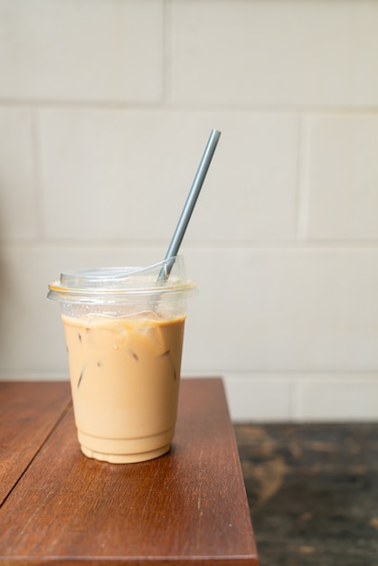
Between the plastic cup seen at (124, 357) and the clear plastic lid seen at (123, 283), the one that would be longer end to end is the plastic cup.
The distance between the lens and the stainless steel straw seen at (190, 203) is 18.5 inches.
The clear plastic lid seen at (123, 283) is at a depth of 17.6 inches.
